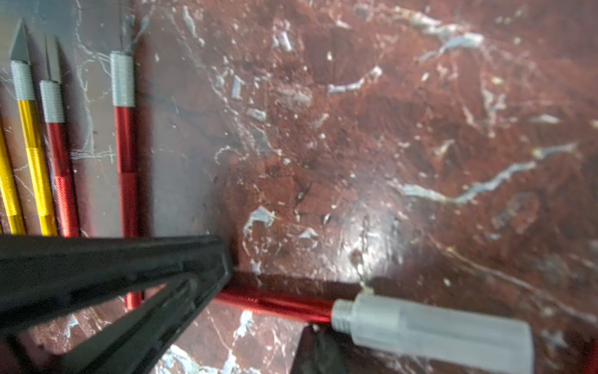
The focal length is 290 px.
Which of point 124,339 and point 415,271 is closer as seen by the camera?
point 415,271

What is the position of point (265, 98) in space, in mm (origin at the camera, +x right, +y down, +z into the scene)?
(-11, -27, 95)

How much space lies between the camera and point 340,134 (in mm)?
83

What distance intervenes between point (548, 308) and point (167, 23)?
146 millimetres

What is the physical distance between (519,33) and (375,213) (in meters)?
0.051

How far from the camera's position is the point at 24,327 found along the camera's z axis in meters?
0.070

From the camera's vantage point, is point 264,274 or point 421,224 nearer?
point 421,224

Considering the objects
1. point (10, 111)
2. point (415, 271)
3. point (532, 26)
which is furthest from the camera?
point (10, 111)

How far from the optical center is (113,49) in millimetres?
134

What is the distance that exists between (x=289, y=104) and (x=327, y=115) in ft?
0.044

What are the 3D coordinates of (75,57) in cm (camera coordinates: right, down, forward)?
(-11.3, -6.2, 15.2)

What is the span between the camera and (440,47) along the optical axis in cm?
6.6

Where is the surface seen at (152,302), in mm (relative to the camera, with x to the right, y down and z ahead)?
(-52, 38, 108)

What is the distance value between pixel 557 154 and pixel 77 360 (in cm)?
14.8

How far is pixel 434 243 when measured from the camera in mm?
75

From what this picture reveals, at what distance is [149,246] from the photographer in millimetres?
95

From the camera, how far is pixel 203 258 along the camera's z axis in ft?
0.341

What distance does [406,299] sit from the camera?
82 mm

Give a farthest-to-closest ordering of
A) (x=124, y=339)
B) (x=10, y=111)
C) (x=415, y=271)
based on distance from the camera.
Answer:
(x=10, y=111)
(x=124, y=339)
(x=415, y=271)

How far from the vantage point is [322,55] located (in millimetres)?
82

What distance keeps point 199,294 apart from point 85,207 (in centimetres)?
11.3

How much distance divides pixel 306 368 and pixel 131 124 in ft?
0.383

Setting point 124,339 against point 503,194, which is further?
point 124,339
